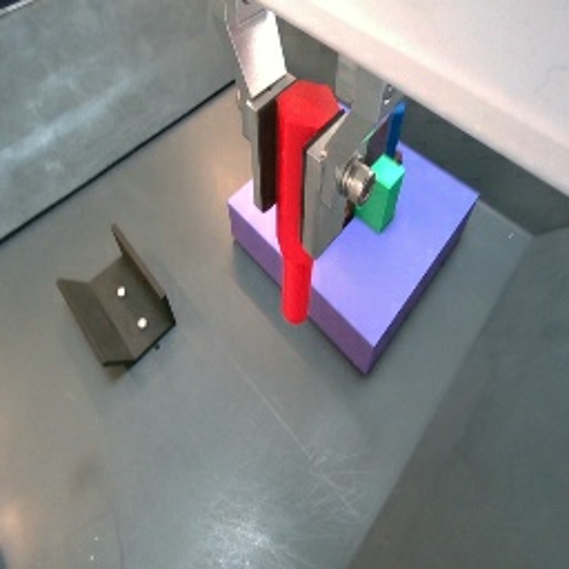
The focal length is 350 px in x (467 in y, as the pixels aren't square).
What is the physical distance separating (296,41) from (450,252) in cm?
40.1

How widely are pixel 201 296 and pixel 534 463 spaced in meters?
0.361

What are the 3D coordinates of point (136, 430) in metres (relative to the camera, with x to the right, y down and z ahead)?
(-0.152, 0.118, 0.370)

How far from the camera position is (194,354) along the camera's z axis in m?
0.410

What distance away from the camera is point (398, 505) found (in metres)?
0.313

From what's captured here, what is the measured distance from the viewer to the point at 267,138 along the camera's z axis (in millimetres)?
134

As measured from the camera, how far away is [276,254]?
1.357 ft

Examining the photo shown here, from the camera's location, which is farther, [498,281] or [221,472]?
[498,281]

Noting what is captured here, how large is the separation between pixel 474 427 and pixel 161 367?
0.331 m

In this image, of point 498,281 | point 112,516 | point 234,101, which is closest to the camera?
point 112,516

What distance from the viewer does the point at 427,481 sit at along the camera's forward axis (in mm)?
312

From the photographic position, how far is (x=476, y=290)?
44.2cm

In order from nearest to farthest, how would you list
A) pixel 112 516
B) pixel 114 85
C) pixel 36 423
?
pixel 112 516 → pixel 36 423 → pixel 114 85

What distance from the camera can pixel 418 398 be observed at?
0.380 m

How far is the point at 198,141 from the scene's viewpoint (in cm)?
59.4

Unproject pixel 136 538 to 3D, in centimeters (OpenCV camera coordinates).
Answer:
(-13.3, 18.0, 32.4)

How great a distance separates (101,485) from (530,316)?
472 mm

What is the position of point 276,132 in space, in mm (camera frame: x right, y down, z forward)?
(-1, -44, 134)

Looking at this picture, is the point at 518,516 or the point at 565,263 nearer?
the point at 518,516

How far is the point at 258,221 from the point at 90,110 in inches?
13.27

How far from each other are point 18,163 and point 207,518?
1.536 feet

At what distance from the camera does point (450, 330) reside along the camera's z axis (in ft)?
1.367

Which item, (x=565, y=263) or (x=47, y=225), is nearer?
(x=565, y=263)
